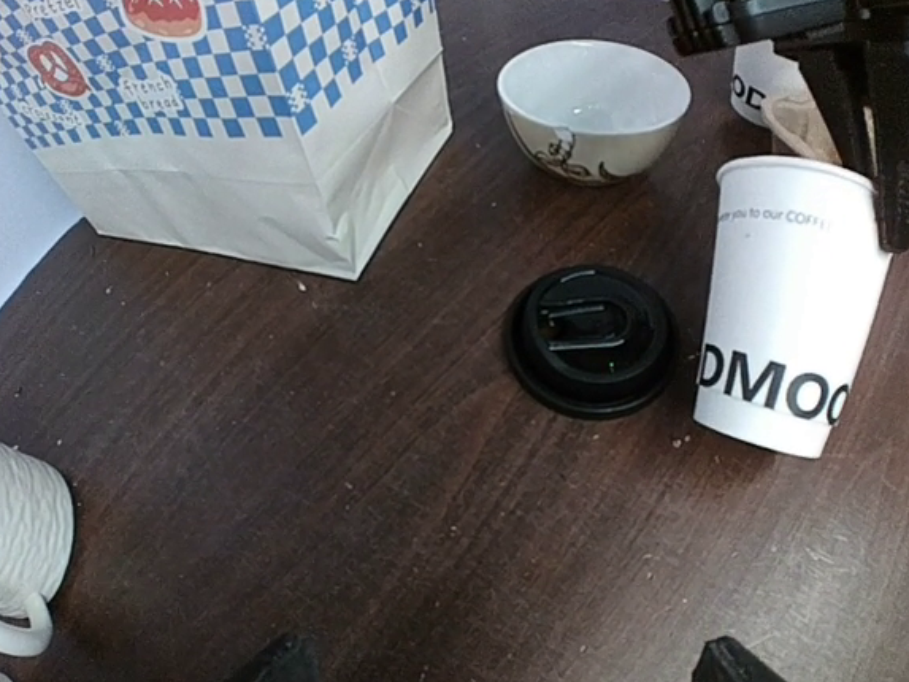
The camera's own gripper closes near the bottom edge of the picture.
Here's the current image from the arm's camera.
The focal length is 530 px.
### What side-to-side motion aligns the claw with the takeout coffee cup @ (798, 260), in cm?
Something like 10.7 cm to the right.

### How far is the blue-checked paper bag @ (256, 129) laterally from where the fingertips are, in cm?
Roughly 11.7 cm to the left for the blue-checked paper bag @ (256, 129).

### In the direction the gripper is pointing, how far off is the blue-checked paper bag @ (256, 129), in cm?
17.8 cm forward.

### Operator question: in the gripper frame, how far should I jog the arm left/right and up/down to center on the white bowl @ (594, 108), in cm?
The in-plane displacement from the gripper axis to the white bowl @ (594, 108) amounts to 5.9 cm to the right and 13.0 cm up.

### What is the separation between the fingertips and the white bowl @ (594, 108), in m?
Something like 0.347 m.

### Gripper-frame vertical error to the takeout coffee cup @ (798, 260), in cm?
The up/down offset of the takeout coffee cup @ (798, 260) from the tool axis, in the gripper frame, is 6.1 cm up.

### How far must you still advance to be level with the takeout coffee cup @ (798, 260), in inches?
Around 4.5 in forward.

